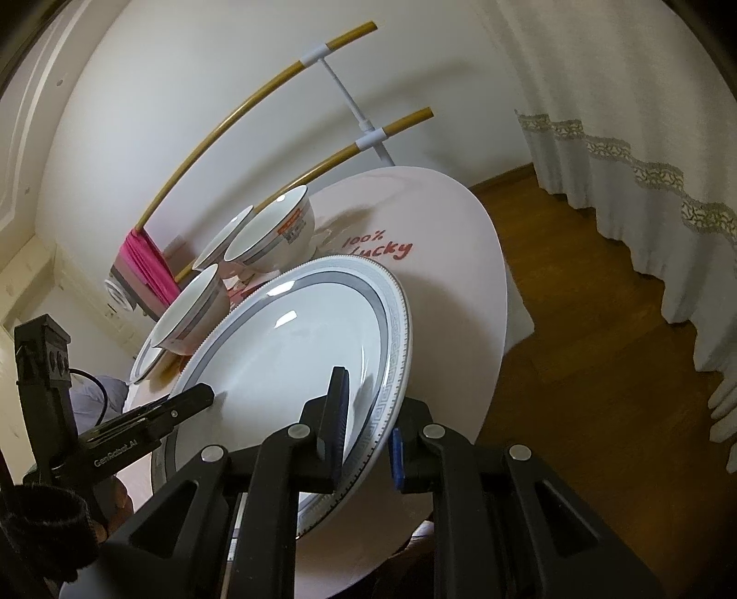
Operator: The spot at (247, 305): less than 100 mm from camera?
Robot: Nope.
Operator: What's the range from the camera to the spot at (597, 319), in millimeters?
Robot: It's 653 mm away.
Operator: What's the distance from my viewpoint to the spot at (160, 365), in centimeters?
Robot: Estimated at 30.6 cm.
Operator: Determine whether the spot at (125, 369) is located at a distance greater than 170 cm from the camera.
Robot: Yep.
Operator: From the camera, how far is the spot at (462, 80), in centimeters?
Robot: Depth: 105.1 cm.
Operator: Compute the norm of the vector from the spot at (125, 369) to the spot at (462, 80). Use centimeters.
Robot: 464.3 cm or so.
